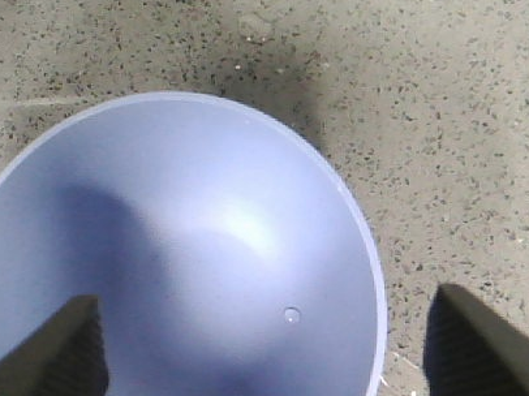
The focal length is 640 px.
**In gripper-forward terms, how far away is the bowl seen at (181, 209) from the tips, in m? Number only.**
0.154

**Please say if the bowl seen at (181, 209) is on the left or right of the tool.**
left

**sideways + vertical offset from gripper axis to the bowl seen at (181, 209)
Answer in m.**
left by 0.037, down by 0.045

